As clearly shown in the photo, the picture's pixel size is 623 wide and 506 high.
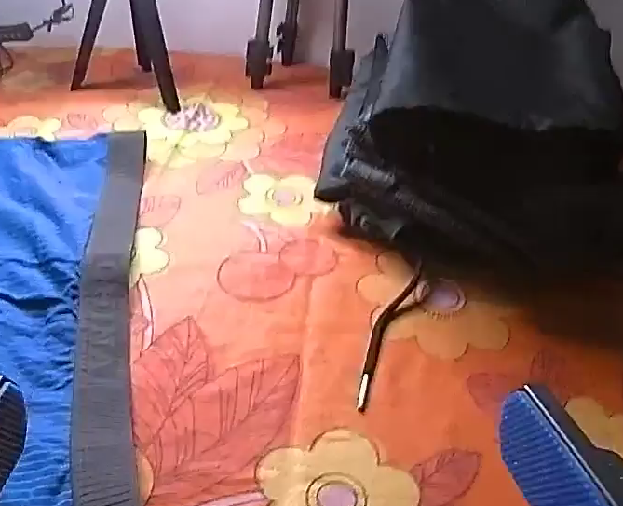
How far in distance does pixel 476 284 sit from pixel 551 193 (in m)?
0.08

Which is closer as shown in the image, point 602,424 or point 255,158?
point 602,424

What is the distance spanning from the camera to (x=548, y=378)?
307 mm

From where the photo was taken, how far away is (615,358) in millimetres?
324

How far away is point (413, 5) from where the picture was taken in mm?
414

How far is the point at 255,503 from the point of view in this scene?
0.23m

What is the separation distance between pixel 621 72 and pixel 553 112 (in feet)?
1.32

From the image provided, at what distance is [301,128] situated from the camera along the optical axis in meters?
0.51

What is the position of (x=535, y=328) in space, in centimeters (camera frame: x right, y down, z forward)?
(14.1, 4.8, 34.0)

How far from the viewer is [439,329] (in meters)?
0.33

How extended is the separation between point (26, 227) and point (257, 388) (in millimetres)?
186

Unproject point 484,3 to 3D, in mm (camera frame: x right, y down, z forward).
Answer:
(150, -208, 439)

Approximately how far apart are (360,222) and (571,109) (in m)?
0.16

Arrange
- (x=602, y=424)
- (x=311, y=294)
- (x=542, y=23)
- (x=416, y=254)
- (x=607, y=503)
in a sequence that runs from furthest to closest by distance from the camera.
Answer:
(x=542, y=23)
(x=416, y=254)
(x=311, y=294)
(x=602, y=424)
(x=607, y=503)

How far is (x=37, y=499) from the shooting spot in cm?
19.7

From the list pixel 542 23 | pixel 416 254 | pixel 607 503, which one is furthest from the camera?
pixel 542 23

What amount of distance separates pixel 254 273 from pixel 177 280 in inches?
1.87

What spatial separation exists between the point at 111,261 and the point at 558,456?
11.16 inches

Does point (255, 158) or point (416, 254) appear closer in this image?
point (416, 254)

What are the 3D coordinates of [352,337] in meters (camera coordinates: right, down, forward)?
(0.023, 0.047, 0.318)

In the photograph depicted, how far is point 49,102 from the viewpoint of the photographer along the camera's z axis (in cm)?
51.8

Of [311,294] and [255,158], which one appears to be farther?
[255,158]

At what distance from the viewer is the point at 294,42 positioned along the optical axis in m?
0.62
